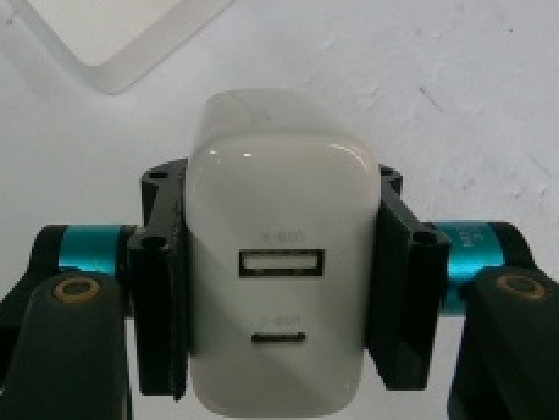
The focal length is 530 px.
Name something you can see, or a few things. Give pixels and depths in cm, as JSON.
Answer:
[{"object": "white charger", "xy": [281, 267], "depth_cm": 9.3}]

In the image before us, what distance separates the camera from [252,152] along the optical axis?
0.286ft

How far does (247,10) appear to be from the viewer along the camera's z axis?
0.782 feet

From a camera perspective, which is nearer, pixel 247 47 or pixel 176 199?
pixel 176 199

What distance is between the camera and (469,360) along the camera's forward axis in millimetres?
80

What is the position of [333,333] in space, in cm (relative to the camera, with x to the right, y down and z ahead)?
(0.9, 2.2, 9.8)

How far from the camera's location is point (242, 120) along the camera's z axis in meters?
0.093

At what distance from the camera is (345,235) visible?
0.305 ft

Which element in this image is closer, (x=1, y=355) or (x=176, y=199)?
(x=1, y=355)

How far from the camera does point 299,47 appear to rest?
0.236 metres

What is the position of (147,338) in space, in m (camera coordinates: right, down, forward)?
(-0.021, 0.021, 0.083)

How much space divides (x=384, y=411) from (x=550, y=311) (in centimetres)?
15.1

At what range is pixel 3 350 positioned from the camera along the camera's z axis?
0.071 m

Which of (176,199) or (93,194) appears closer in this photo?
(176,199)

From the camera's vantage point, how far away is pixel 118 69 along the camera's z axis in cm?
21.1

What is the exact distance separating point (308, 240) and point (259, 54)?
0.528 ft

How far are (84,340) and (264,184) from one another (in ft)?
0.130
